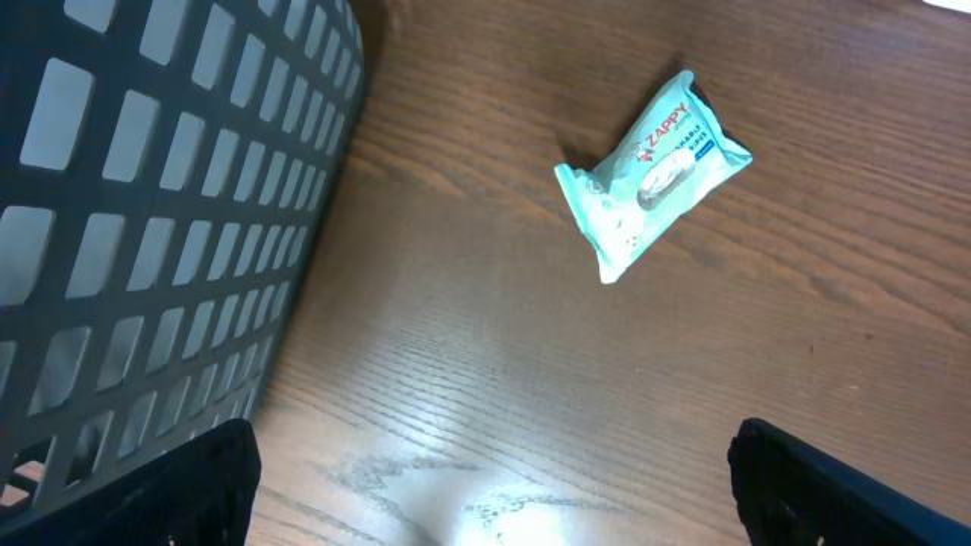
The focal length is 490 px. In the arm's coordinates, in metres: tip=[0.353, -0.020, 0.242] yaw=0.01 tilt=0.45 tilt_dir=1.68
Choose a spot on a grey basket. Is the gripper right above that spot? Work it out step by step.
Grey basket: pixel (179, 100)
Going straight down, the gripper lands at: (506, 320)
Gap right in the image ≈ -0.103 m
Gap up in the image ≈ 0.088 m
Image right, in the arm's axes = (cos(yaw), sin(yaw)) = (cos(0.01), sin(0.01)) = (1.000, 0.010)
Image up, in the arm's axes = (-sin(yaw), cos(yaw)) = (-0.010, 1.000)
Move = gap right · image right + gap up · image up = -0.103 · (1.000, 0.010) + 0.088 · (-0.010, 1.000) = (-0.104, 0.087) m
Goal = tip + move = (0.353, -0.020) + (-0.104, 0.087) = (0.249, 0.067) m
Distance to move = √((-0.104)² + 0.087²) = 0.136 m
Lined up (within 0.02 m)? 0.136 ≥ 0.02, so no
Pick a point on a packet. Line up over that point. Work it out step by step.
Packet: pixel (678, 156)
Going straight down, the gripper lands at: (506, 320)
Gap right in the image ≈ 0.104 m
Gap up in the image ≈ 0.105 m
Image right, in the arm's axes = (cos(yaw), sin(yaw)) = (cos(0.01), sin(0.01)) = (1.000, 0.010)
Image up, in the arm's axes = (-sin(yaw), cos(yaw)) = (-0.010, 1.000)
Move = gap right · image right + gap up · image up = 0.104 · (1.000, 0.010) + 0.105 · (-0.010, 1.000) = (0.103, 0.106) m
Goal = tip + move = (0.353, -0.020) + (0.103, 0.106) = (0.456, 0.086) m
Distance to move = √(0.103² + 0.106²) = 0.148 m
Lined up to begin with (within 0.02 m)? 0.148 ≥ 0.02, so no
